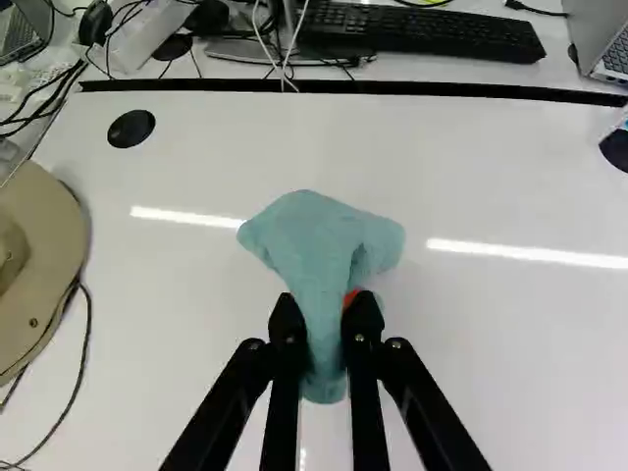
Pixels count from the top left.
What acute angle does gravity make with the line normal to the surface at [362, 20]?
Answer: 5 deg.
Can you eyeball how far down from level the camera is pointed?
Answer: 67 deg.
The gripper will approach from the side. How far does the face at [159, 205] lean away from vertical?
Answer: 90 deg.
